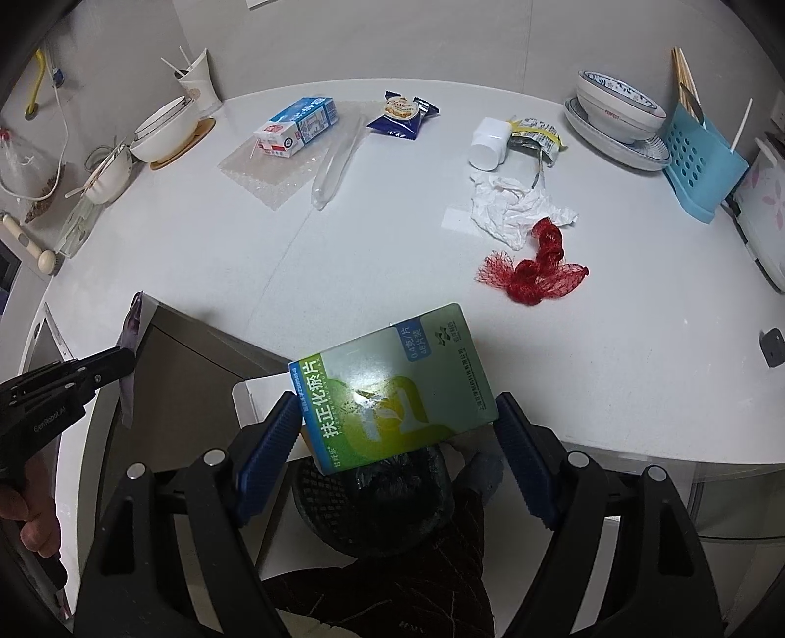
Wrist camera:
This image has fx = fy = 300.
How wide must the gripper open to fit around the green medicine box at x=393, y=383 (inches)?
1.9 inches
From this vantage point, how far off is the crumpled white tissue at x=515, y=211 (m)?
0.256 meters
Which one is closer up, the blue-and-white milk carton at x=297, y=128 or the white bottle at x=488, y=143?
the white bottle
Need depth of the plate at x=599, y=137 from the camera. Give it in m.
0.284 meters
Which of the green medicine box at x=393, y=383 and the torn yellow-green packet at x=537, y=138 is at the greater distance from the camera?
the torn yellow-green packet
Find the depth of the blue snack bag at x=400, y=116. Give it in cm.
33.8 centimeters
